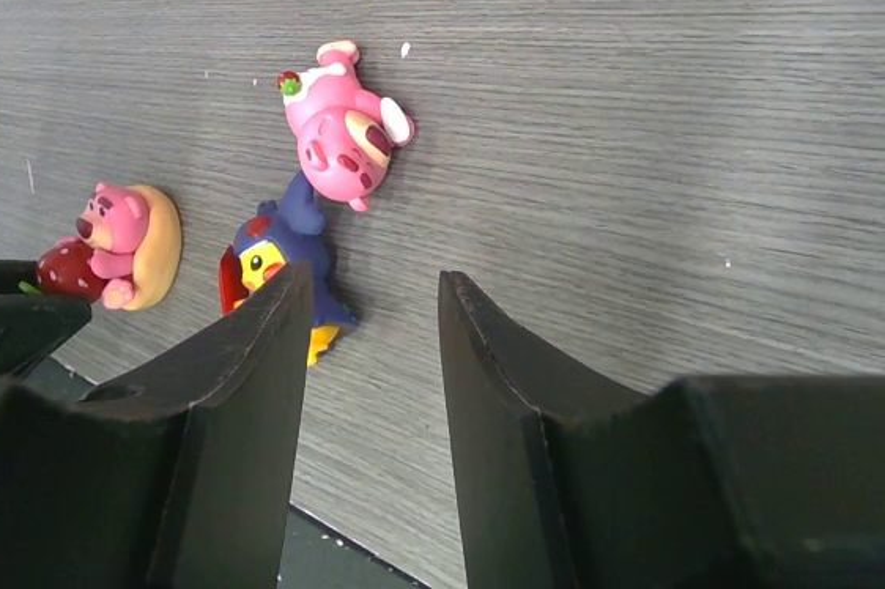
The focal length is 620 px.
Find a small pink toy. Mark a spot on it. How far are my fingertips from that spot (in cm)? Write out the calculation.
Where the fingertips would meet: pixel (371, 285), depth ≈ 14.9 cm
Small pink toy: pixel (347, 128), depth ≈ 21.3 cm
Ahead = object depth - fingertip depth = 21.3 - 14.9 = 6.4 cm
Right of the fingertips ≈ -1.0 cm
Down from the fingertips ≈ -4.6 cm
Distance = √(ahead² + right² + down²) = √(6.4² + (-1.0)² + (-4.6)²) = 7.9 cm
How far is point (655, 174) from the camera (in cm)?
18.4
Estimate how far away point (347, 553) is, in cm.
23.7
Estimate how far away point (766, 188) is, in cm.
16.8
